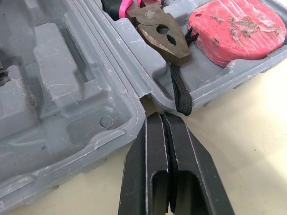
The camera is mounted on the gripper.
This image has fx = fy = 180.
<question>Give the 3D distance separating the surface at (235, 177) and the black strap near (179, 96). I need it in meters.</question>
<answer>I'd say 0.062 meters.</answer>
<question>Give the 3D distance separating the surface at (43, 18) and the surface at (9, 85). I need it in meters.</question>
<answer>I'd say 0.072 meters.</answer>
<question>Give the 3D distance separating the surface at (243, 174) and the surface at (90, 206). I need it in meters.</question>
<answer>I'd say 0.091 meters.</answer>
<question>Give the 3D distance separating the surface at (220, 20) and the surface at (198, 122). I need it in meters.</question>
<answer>I'd say 0.067 meters.</answer>
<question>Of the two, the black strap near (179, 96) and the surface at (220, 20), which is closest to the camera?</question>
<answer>The black strap near (179, 96) is in front.</answer>
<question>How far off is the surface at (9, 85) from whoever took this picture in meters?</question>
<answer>I'd say 0.108 meters.</answer>
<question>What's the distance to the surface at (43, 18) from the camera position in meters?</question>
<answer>It's about 0.146 meters away.</answer>
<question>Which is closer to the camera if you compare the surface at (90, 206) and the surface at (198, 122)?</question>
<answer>It's the surface at (90, 206).</answer>
